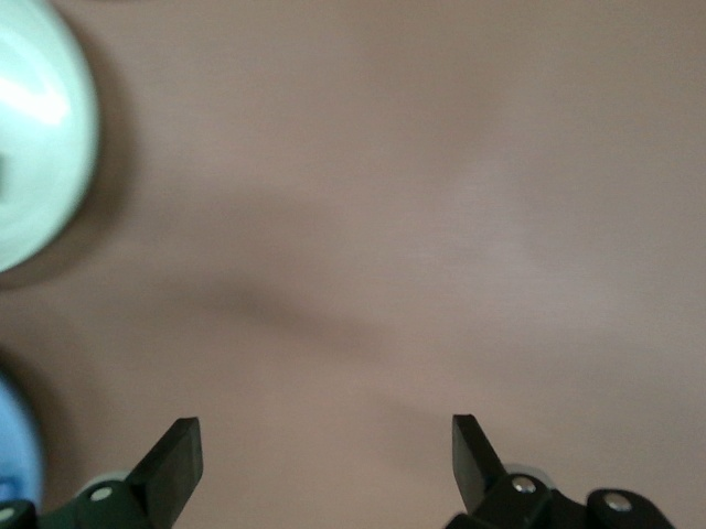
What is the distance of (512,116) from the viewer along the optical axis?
0.284 meters

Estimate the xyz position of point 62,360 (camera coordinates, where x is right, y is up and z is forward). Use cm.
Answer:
(-20.1, -6.5, 29.0)

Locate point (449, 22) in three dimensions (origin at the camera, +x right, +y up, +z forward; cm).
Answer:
(6.2, 16.1, 27.9)

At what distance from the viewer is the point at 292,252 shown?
0.288m

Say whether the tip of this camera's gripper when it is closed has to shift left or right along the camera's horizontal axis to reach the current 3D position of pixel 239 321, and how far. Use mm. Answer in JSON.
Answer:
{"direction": "left", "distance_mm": 68}

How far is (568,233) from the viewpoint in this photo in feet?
0.952

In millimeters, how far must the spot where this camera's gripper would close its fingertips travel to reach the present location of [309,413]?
141

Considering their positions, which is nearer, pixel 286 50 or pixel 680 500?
pixel 286 50

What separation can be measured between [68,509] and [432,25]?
30.5 centimetres

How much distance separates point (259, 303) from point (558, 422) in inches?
8.89

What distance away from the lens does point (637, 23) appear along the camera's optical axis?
28.1 centimetres

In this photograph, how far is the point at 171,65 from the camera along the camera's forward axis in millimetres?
278

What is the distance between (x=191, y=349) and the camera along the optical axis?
0.291m

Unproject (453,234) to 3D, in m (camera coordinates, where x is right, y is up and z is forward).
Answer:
(0.067, 0.022, 0.289)

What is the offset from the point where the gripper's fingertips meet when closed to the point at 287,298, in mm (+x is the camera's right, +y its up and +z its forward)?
(-35, 38, 126)

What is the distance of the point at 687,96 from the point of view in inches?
11.22

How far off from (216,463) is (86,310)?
138 mm

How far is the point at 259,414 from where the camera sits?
0.969 feet

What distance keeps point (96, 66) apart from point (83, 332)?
0.177 m

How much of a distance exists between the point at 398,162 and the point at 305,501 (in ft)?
0.807

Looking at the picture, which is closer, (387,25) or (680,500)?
(387,25)

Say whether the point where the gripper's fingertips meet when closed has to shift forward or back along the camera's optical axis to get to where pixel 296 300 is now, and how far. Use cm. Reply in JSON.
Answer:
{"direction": "forward", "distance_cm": 12.7}

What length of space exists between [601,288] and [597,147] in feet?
0.316

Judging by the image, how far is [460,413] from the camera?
0.298 metres
